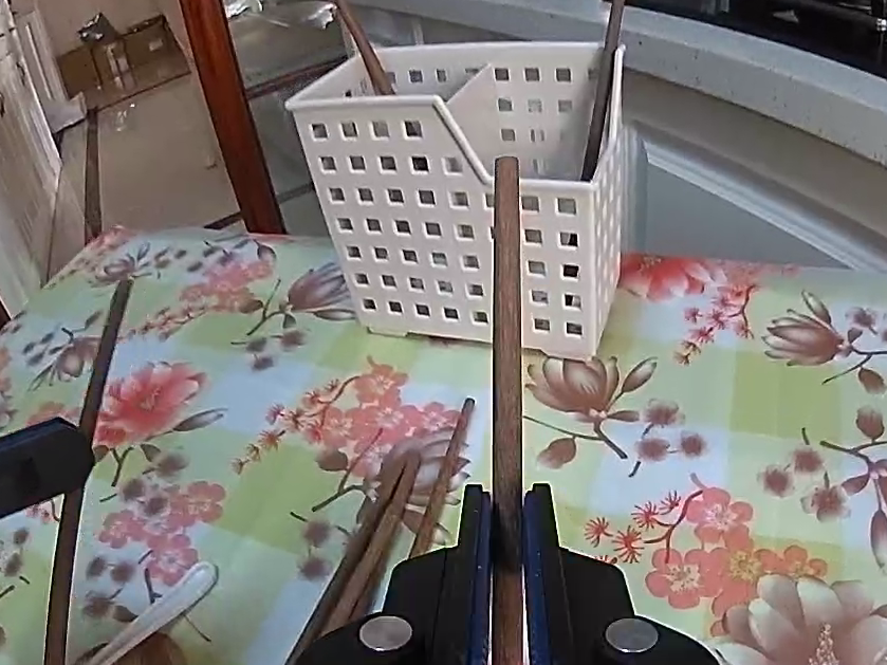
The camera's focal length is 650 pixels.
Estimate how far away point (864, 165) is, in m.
0.40
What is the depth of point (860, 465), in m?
0.27
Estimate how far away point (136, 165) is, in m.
2.78
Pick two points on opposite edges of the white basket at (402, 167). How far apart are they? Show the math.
Physical size ≈ 15.9 cm
Edges: (458, 43), (458, 336)
Size in pixels = 336 - 43 = 293 px
